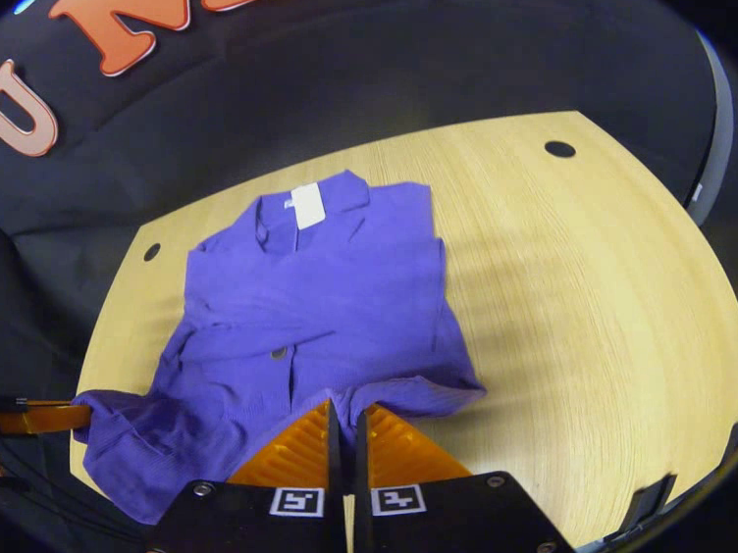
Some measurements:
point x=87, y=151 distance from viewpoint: 38.3 cm.
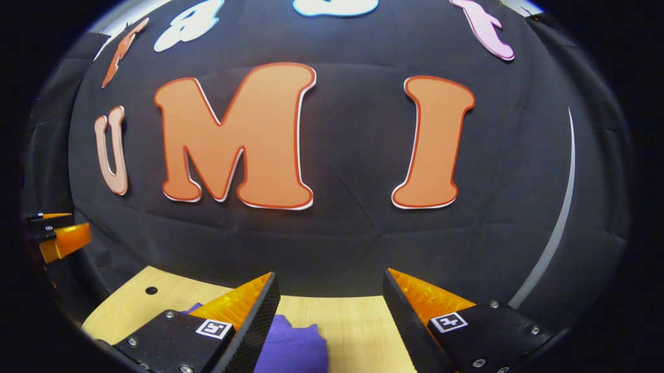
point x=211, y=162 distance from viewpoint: 35.1 cm.
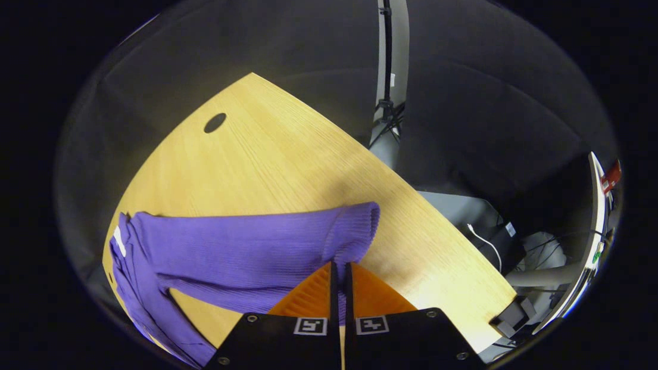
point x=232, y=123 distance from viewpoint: 29.3 cm.
